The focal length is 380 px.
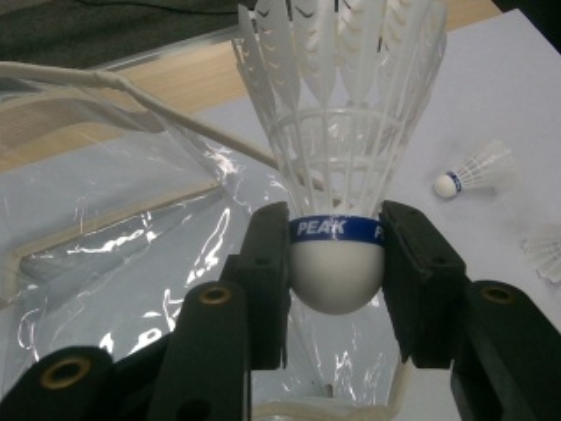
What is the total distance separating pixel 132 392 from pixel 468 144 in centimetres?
48.0

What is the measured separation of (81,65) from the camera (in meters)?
1.241

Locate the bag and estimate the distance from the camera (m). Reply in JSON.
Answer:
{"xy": [120, 228], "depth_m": 0.359}

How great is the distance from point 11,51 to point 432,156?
4.476ft

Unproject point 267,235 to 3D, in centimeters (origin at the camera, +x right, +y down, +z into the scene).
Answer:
(-0.3, 0.6, 8.9)

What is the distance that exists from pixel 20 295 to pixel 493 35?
2.139 ft

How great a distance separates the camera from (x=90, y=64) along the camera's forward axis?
1.247 metres

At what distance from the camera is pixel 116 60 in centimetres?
126.3

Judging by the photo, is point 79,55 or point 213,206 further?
point 79,55

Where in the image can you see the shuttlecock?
[335,176]

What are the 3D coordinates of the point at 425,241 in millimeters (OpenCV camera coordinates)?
(32, 7, 83)

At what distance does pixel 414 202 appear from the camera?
0.414 meters

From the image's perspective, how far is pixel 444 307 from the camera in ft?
0.242

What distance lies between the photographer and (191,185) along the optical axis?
38.5 centimetres

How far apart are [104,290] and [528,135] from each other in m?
0.519

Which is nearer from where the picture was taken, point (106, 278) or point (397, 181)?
point (106, 278)

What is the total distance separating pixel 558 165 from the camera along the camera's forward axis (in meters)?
0.460

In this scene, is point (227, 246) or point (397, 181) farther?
point (397, 181)

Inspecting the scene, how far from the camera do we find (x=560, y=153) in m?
0.467
